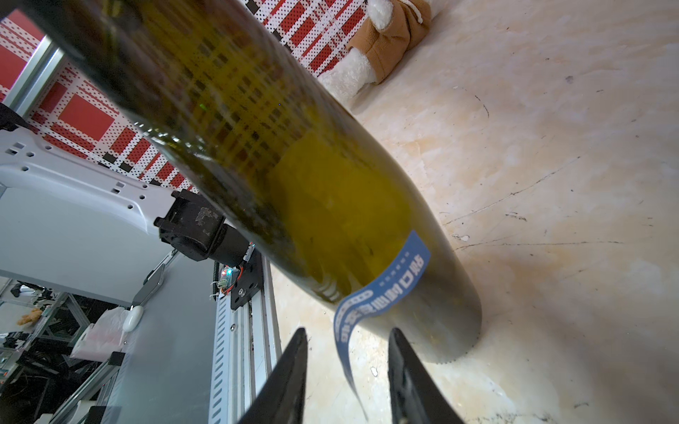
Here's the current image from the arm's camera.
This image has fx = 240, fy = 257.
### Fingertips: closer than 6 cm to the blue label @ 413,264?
yes

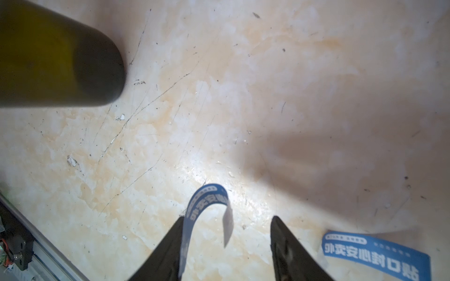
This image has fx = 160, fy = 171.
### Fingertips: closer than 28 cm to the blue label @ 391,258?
yes

